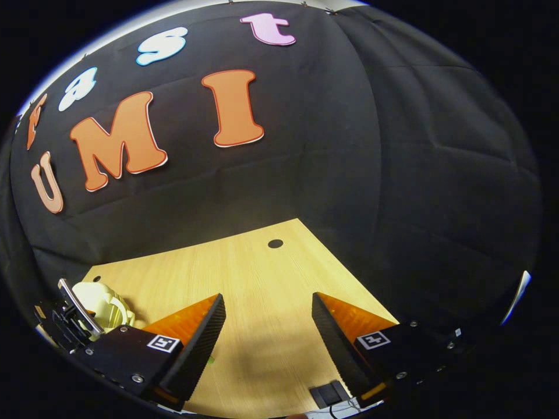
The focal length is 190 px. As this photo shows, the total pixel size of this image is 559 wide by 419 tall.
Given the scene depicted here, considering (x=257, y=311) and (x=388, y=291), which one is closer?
(x=257, y=311)

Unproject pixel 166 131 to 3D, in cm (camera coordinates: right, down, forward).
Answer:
(-32.8, -27.1, 43.8)

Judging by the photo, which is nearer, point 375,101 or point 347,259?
point 375,101

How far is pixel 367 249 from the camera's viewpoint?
72.0 centimetres

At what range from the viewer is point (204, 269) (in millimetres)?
536

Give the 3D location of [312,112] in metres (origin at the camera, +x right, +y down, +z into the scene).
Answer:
(0.121, -0.380, 0.563)

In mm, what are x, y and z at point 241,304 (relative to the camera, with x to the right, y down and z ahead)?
(-87, 259, 389)

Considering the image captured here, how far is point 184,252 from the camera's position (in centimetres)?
63.7

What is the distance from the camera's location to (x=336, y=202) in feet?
2.42

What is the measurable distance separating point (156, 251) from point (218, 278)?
362 mm

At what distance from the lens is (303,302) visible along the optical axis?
381mm

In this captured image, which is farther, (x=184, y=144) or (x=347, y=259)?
(x=347, y=259)

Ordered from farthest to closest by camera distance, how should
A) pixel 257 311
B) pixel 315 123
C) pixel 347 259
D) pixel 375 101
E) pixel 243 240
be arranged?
pixel 347 259
pixel 243 240
pixel 315 123
pixel 375 101
pixel 257 311

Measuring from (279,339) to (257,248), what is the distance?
1.217 ft

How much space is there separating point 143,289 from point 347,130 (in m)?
0.94

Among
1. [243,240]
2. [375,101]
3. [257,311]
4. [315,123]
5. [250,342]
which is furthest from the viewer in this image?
[243,240]

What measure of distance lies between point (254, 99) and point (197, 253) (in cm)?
63.1

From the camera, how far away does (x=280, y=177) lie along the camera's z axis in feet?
2.17

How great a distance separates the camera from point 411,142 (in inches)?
16.64

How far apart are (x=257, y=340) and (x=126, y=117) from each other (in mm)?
752

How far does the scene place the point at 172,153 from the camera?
482mm

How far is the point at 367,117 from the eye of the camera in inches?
19.44

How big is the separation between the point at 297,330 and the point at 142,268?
62.0 cm
